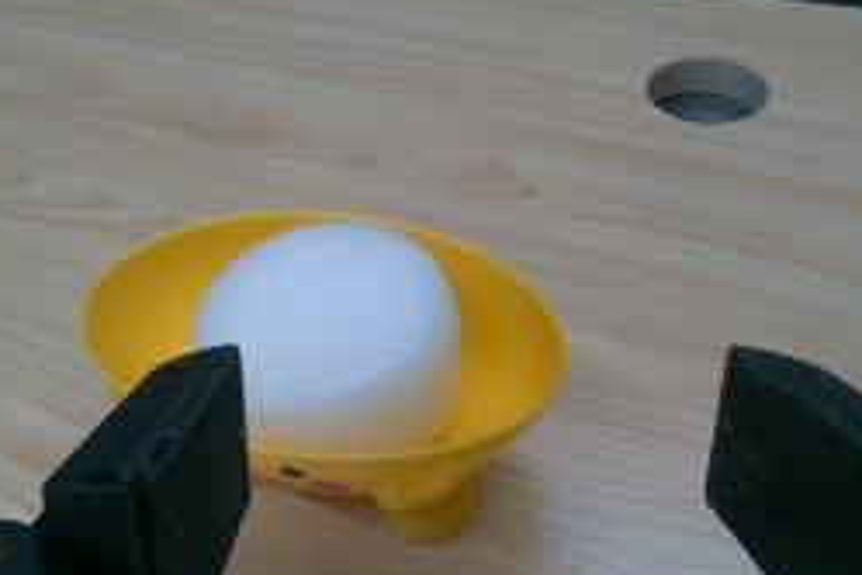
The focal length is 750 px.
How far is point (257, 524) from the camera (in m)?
0.21
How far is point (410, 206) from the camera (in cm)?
29.5
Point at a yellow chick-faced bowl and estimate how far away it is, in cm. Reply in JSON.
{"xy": [420, 483], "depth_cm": 16.8}
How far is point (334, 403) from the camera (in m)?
0.17
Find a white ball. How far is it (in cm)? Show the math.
Pixel: (330, 303)
Endpoints: (195, 337), (458, 337)
Size in pixels = 458 - 195 = 263 px
Actual size ~ 6.2 cm
Distance = focal length * actual size / size in pixels = 750 * 6.2 / 263 = 17.7 cm
